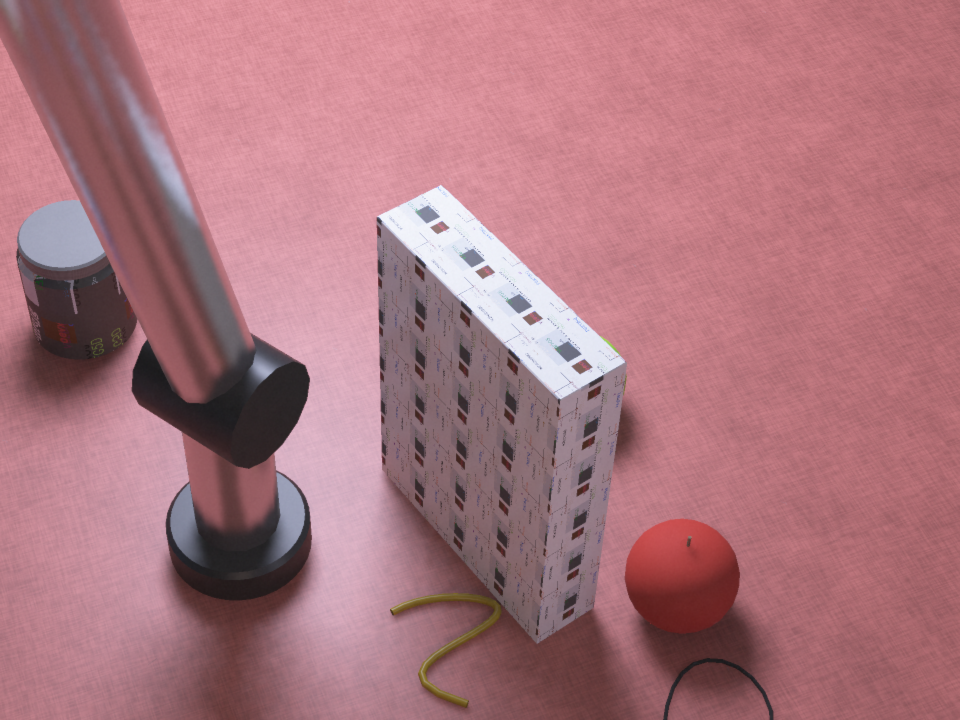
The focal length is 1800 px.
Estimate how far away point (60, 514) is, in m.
1.39
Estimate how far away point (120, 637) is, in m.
1.32
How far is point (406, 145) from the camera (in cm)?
168.3
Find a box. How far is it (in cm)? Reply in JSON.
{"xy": [495, 410], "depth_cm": 120.2}
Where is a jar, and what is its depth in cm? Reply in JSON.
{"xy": [71, 284], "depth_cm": 142.8}
